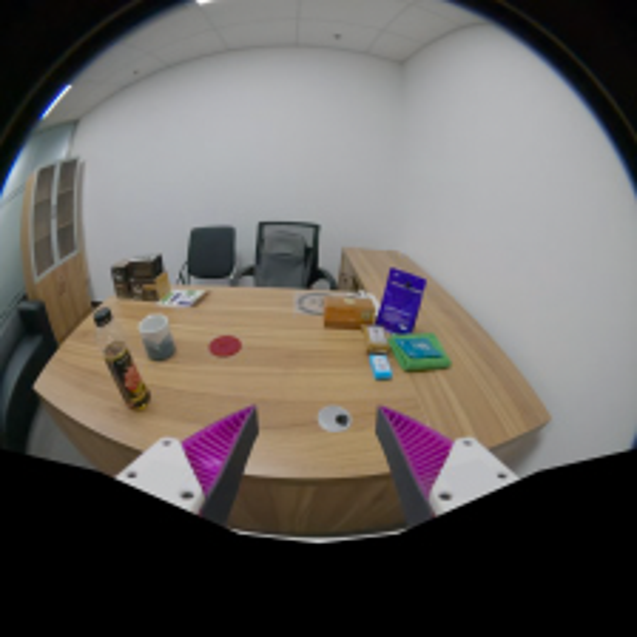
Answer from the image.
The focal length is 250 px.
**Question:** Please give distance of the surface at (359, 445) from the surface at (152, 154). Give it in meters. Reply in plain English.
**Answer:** Measured point to point, the surface at (359, 445) and the surface at (152, 154) are 2.45 metres apart.

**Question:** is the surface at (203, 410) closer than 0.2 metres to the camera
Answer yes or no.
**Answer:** No.

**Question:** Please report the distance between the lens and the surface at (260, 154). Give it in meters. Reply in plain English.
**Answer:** The camera is separated from the surface at (260, 154) by 1.56 metres.

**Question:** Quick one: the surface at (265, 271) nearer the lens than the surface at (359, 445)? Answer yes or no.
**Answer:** No.

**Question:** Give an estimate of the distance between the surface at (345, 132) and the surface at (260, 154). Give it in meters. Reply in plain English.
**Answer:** Measured point to point, the surface at (345, 132) and the surface at (260, 154) are 0.68 metres apart.

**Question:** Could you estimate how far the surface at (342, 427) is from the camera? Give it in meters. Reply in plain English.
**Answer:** From the lens, the surface at (342, 427) is about 0.46 metres away.

